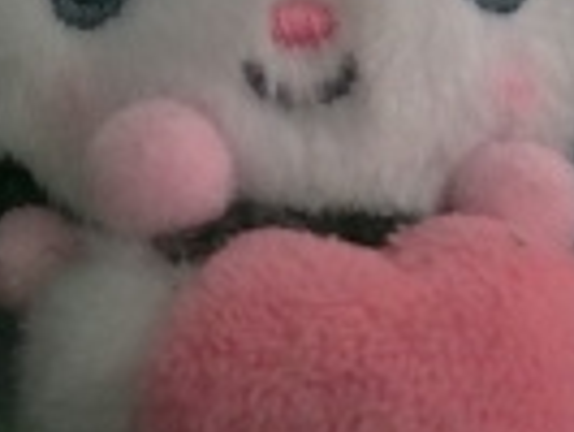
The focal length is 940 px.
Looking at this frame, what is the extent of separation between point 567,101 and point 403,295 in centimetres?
2.4

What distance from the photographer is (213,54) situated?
0.063 m

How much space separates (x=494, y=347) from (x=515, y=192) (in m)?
0.015

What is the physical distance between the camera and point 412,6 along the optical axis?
64 mm

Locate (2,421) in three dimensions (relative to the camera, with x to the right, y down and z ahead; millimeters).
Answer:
(-28, 20, 91)

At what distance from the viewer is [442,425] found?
0.051 meters

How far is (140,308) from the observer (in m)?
0.060

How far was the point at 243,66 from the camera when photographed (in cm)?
6.3

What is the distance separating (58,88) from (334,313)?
1.04 inches

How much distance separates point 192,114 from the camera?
6.3 cm

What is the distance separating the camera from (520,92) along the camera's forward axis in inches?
2.68

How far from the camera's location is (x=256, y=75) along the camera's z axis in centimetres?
6.4

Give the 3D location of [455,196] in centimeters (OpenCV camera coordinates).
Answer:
(1.1, -0.1, 6.6)

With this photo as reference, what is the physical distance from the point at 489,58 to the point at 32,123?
0.107ft

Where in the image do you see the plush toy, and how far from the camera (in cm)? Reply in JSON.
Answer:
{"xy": [291, 200], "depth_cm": 6.4}
